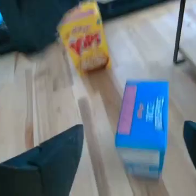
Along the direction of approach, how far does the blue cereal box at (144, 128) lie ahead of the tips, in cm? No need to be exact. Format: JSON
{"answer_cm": 4}
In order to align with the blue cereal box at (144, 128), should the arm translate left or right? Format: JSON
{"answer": "right"}
